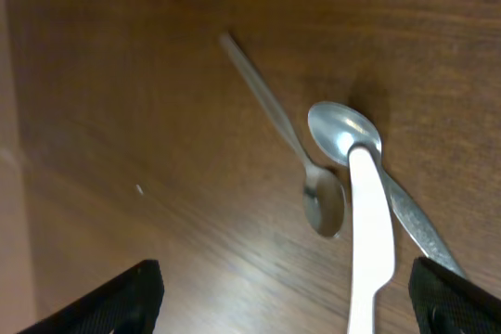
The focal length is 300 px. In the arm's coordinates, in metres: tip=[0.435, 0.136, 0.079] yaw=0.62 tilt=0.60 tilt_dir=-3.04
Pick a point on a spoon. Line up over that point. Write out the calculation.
Spoon: pixel (323, 196)
Spot straight below the gripper: (362, 208)
Gap right in the picture ≈ -0.023 m
Gap up in the picture ≈ 0.003 m
Picture right, in the arm's axes = (cos(yaw), sin(yaw)) = (cos(0.62), sin(0.62)) = (0.814, 0.581)
Picture up, in the arm's axes = (-sin(yaw), cos(yaw)) = (-0.581, 0.814)
Move = gap right · picture right + gap up · picture up = -0.023 · (0.814, 0.581) + 0.003 · (-0.581, 0.814) = (-0.020, -0.011) m
New position = tip + move = (0.435, 0.136) + (-0.020, -0.011) = (0.415, 0.125) m
Distance to move = √((-0.020)² + (-0.011)²) = 0.023 m
Already lined up (within 0.02 m)? 0.023 ≥ 0.02, so no
